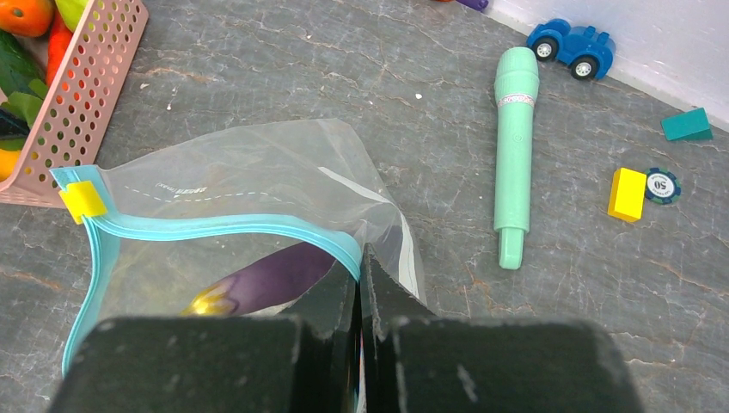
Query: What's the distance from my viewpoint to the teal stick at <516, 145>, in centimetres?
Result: 36.4 centimetres.
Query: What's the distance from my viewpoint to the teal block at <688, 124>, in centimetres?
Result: 38.7 centimetres.
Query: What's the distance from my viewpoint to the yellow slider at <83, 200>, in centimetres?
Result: 13.7 centimetres.
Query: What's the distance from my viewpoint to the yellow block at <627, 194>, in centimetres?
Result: 36.6 centimetres.
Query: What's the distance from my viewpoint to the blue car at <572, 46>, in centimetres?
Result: 41.5 centimetres.
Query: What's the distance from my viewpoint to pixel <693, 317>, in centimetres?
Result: 33.8 centimetres.
